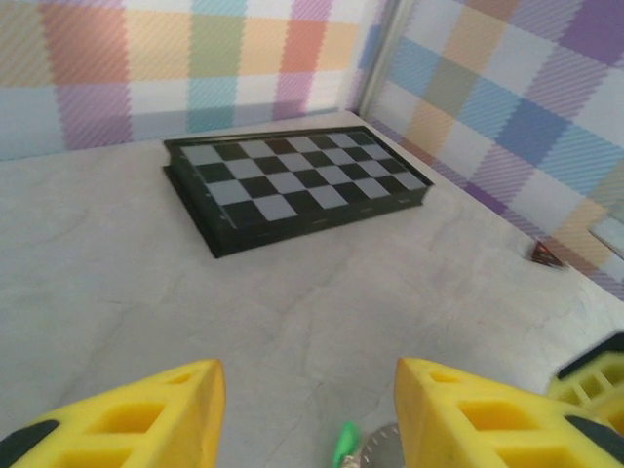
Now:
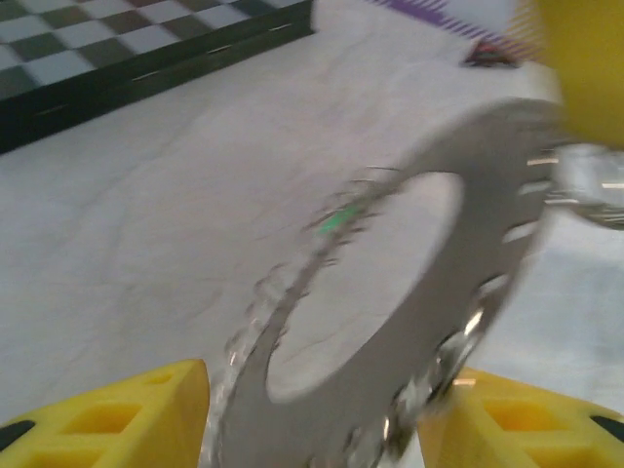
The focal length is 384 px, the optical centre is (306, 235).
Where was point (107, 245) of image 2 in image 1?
[301, 347]
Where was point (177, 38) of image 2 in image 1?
[345, 201]
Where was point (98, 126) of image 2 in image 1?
[283, 249]
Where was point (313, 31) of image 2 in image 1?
[422, 204]
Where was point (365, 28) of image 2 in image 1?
[456, 209]
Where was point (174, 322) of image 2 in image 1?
[351, 417]
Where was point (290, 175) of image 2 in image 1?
[415, 322]
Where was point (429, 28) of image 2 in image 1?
[501, 220]
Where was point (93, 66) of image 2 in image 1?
[295, 212]
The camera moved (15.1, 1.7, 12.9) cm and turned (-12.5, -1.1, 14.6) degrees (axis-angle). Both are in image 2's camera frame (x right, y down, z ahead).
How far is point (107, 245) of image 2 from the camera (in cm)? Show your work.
Same point in image 1: (301, 347)
Lens distortion: small
With the camera's turn undone = (301, 347) rotated by (12.5, 1.1, -14.6) degrees = (325, 258)
Shift in x = 325 - 107 = 218 px
Pixels from centre = 325 - 306 = 19 px
Depth = (focal length * move right - pixels from centre * move ahead) / shift = (384 * 15.1 - 19 * 12.9) / 218 = (5798.4 - 245.1) / 218 = 5553.3 / 218 = 25.5 cm
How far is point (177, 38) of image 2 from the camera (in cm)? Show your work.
Same point in image 1: (345, 201)
Lens distortion: small
With the camera's turn undone = (345, 201) rotated by (12.5, 1.1, -14.6) degrees = (333, 104)
Shift in x = 333 - 177 = 156 px
Pixels from centre = 333 - 306 = 27 px
Depth = (focal length * move right - pixels from centre * move ahead) / shift = (384 * 15.1 - 27 * 12.9) / 156 = (5798.4 - 348.3) / 156 = 5450.1 / 156 = 34.9 cm
